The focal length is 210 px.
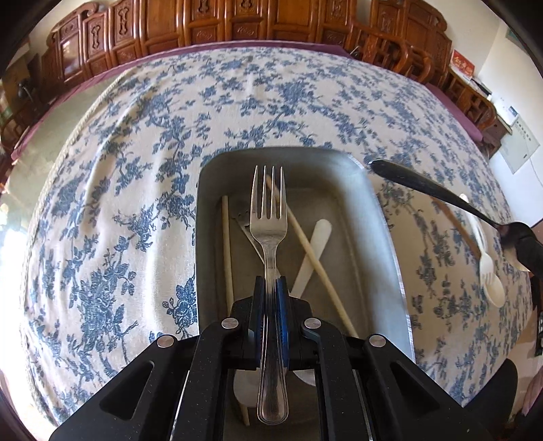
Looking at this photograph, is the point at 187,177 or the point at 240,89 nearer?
the point at 187,177

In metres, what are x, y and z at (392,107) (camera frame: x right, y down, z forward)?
(0.240, -0.243, 0.307)

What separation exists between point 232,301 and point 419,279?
0.179m

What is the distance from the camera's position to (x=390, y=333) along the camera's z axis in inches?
4.54

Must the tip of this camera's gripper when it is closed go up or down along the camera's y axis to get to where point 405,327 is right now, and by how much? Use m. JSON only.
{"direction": "down", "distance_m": 0.025}

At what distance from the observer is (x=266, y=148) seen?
0.147 m

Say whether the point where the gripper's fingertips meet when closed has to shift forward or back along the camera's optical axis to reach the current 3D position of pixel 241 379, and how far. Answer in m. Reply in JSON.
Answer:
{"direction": "back", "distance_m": 0.025}

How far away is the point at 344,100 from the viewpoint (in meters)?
0.288

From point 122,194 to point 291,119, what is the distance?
0.226 m

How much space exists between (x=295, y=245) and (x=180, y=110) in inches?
9.86

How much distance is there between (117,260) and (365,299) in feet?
0.725

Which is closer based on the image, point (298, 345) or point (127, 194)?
point (298, 345)

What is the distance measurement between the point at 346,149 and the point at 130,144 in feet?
0.923

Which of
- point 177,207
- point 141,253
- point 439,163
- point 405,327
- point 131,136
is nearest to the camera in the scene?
point 405,327

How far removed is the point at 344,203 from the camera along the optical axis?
18.0 centimetres

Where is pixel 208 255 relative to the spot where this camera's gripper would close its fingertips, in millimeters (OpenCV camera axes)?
(-40, -19, 0)

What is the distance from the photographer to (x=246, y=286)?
15.4 cm

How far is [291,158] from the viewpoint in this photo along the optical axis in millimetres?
156

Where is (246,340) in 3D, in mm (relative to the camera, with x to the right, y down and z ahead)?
(-10, 43, 73)

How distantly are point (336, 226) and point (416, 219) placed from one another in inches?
4.34

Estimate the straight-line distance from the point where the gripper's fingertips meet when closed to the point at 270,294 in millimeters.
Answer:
18

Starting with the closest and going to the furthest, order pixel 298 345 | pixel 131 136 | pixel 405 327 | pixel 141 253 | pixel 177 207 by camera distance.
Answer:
pixel 298 345 < pixel 405 327 < pixel 141 253 < pixel 177 207 < pixel 131 136

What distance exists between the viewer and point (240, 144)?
0.718 ft

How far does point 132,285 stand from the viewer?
0.146 m

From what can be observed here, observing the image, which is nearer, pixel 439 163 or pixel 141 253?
pixel 141 253

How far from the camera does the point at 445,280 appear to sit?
0.552ft

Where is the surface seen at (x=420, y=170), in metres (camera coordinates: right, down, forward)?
(0.214, -0.087, 0.235)
